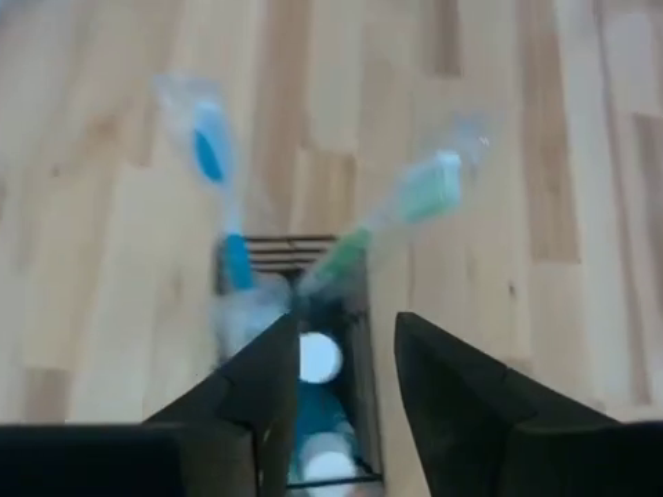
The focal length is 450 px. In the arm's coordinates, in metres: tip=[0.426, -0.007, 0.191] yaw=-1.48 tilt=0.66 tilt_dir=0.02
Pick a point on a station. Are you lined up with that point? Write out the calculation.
Station: pixel (311, 362)
Where the gripper would land, going straight down: (322, 361)
Error right in the image: about -0.005 m
Error up in the image: about -0.001 m
Image right, in the arm's axes = (cos(yaw), sin(yaw)) = (cos(-1.48), sin(-1.48)) = (0.091, -0.996)
Image up, in the arm's axes = (-sin(yaw), cos(yaw)) = (0.996, 0.091)
Move = error right * image right + error up * image up = -0.005 * (0.091, -0.996) + (-0.001) * (0.996, 0.091) = (-0.001, 0.005) m
Target = tip + move = (0.426, -0.007) + (-0.001, 0.005) = (0.425, -0.002) m
Length of the move = sqrt((-0.001)^2 + 0.005^2) = 0.005 m
Lined up (within 0.02 m)? 0.005 < 0.02, so yes
